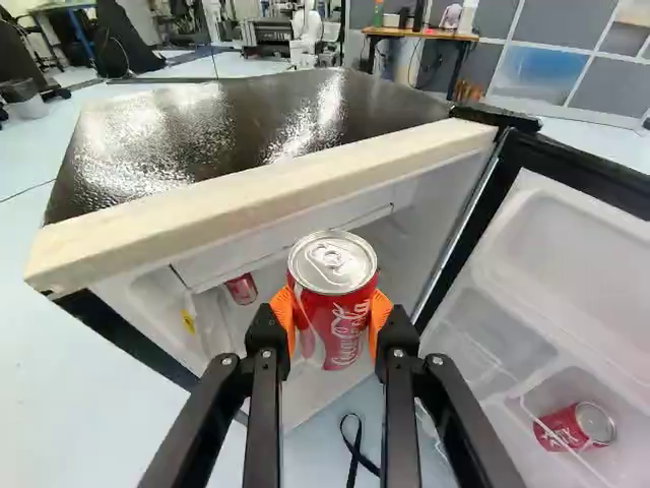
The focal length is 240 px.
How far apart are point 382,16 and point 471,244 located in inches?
124.70

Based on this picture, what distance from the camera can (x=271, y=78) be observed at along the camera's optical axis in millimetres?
450

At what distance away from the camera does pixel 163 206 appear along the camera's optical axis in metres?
0.17

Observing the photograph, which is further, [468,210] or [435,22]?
[435,22]

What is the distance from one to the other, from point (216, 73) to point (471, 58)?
3.58m

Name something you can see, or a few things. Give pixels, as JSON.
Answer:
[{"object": "red can", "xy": [335, 325]}]

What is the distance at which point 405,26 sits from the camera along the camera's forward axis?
240.7 cm

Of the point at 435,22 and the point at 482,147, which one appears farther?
the point at 435,22

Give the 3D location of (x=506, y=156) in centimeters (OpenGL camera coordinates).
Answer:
(21.3, 12.1, -29.7)

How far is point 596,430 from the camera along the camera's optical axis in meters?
0.30

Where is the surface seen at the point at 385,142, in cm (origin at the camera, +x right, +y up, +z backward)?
(5.4, 11.4, -25.1)

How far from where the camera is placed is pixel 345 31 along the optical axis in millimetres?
2771

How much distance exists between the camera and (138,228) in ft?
0.52

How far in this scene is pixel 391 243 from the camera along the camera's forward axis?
1.833ft

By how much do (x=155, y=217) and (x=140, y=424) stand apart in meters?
0.92

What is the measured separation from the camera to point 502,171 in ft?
1.01

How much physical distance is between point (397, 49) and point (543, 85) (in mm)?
1682

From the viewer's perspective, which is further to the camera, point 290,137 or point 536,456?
point 536,456
